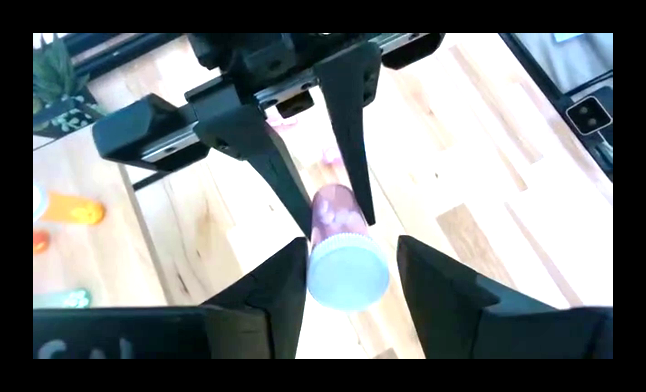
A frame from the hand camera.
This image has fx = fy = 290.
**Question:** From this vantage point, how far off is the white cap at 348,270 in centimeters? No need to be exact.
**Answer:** 9

